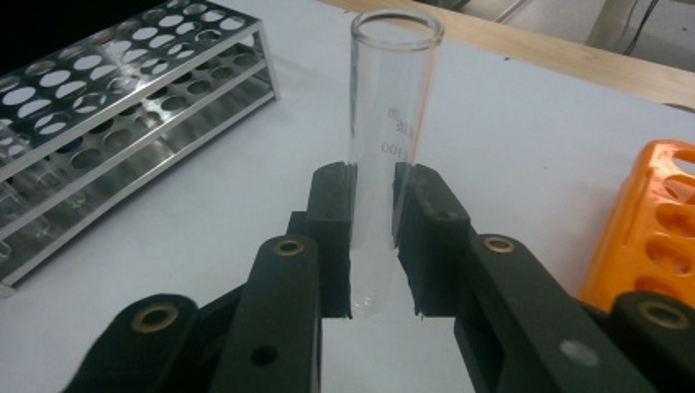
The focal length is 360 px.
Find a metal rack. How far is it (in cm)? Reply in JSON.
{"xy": [123, 100], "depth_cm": 22.0}
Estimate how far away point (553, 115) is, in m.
0.289
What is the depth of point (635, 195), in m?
0.180
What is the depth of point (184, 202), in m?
0.260
